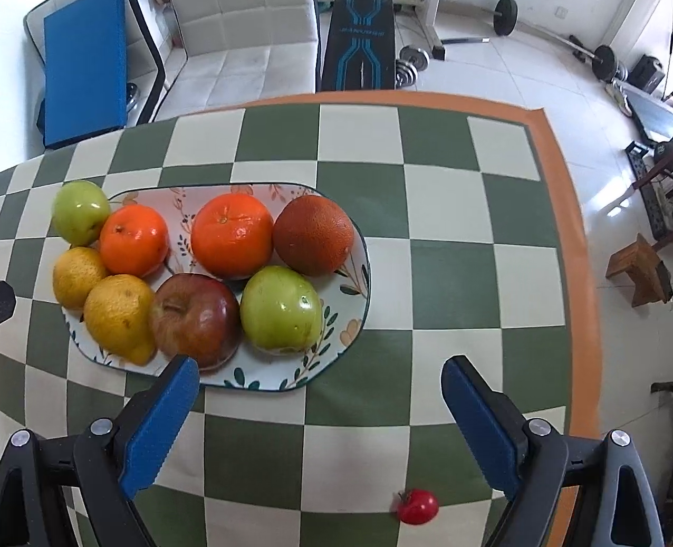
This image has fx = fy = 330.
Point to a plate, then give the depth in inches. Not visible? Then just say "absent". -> [321, 367], 8.3 inches
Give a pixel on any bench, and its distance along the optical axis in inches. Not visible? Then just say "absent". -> [358, 38], 44.3 inches
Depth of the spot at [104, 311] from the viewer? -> 7.1 inches
